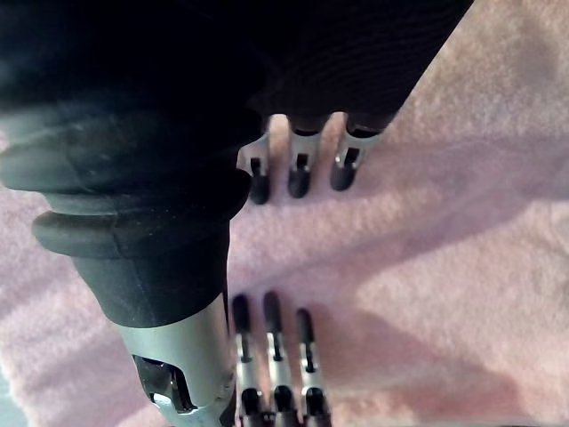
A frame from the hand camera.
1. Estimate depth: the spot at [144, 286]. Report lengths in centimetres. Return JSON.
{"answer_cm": 6.0}
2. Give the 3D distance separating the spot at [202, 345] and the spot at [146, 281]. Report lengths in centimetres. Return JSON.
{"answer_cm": 2.3}
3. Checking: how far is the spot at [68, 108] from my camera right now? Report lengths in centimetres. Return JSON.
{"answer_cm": 4.8}
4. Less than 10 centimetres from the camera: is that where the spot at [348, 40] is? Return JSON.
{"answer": true}
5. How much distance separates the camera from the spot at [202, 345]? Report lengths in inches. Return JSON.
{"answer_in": 2.7}
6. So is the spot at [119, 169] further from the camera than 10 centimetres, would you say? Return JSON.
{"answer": false}
